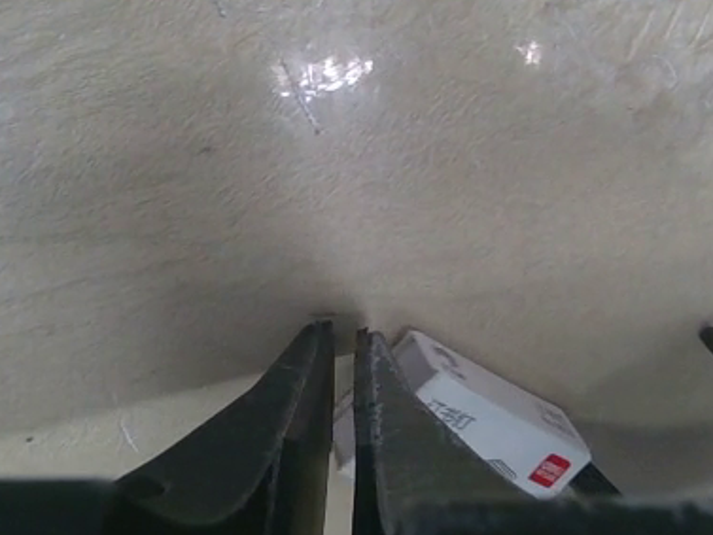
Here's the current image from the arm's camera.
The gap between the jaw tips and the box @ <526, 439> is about 0.05 metres.
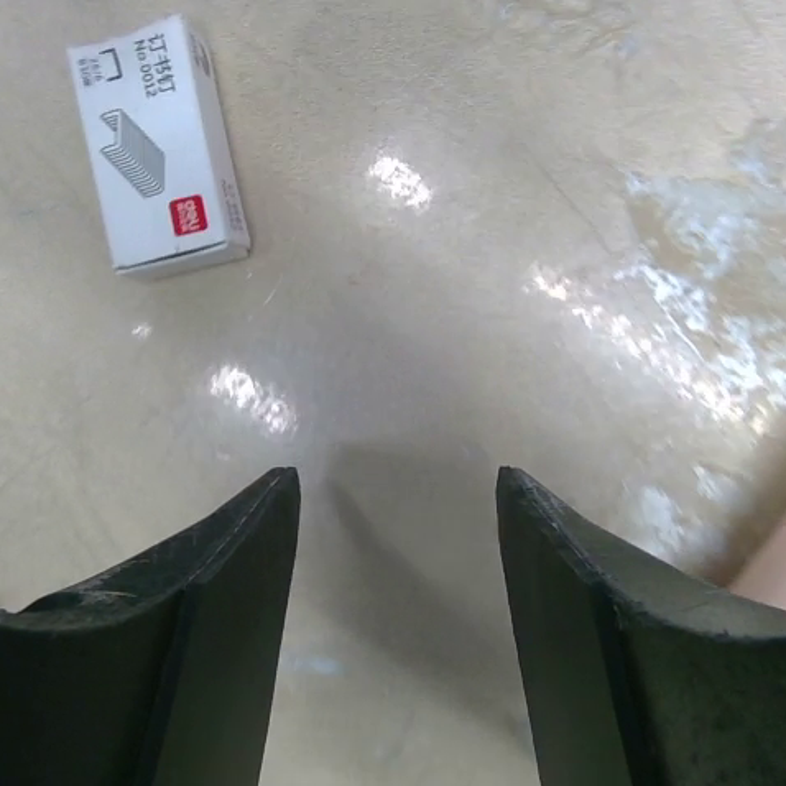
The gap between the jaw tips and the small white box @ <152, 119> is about 0.10 metres.
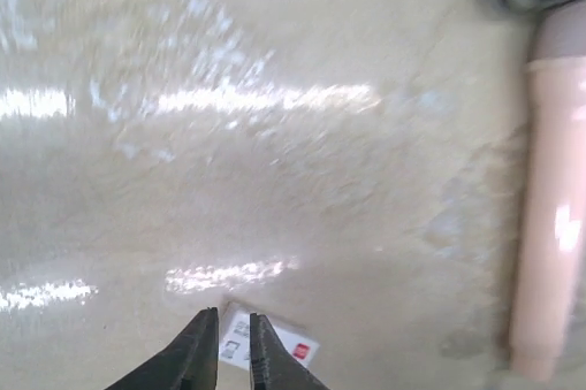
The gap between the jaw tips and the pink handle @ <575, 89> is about 0.23 metres.
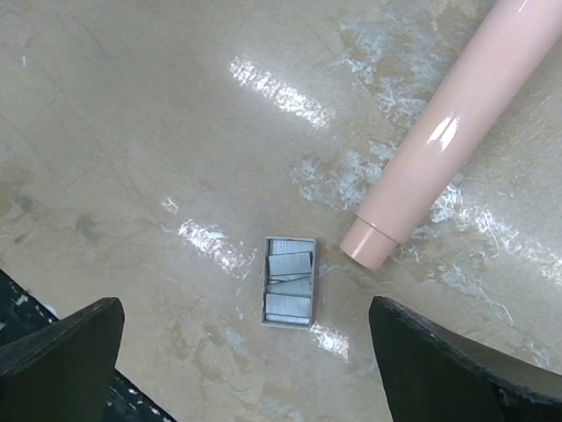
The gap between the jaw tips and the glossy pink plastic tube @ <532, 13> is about 0.19 metres.
